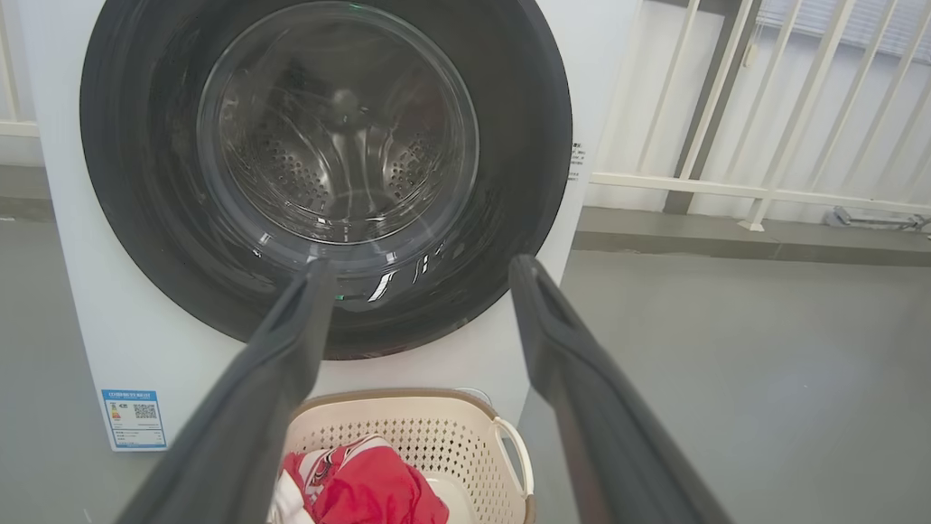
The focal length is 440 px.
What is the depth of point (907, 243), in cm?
189.1
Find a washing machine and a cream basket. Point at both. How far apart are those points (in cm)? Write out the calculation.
Washing machine: at (326, 52), depth ≈ 47.5 cm
Cream basket: at (442, 427), depth ≈ 65.4 cm
Offset across the image ≈ 50.4 cm
Depth offset = 65.4 − 47.5 = 17.9 cm
Total distance = √(offset across the image² + depth offset²) = √(50.4² + 17.9²) = 53.5 cm
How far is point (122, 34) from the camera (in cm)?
38.3
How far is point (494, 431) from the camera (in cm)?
59.8
